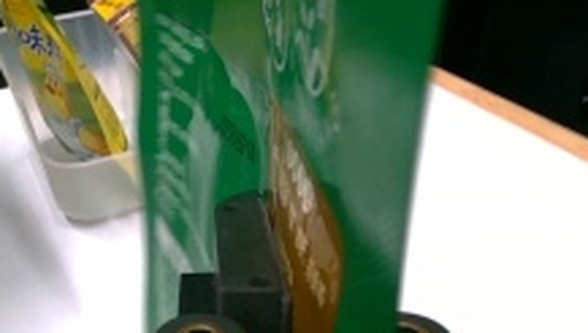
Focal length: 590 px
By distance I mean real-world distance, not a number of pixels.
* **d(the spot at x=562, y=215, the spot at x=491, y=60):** 1.329 meters.
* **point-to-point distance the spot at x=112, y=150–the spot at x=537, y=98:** 1.519 meters.
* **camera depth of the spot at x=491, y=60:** 1.643 meters.
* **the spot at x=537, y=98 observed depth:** 1.661 meters.
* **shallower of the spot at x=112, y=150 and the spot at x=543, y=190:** The spot at x=112, y=150.
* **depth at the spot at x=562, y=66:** 1.594 meters.
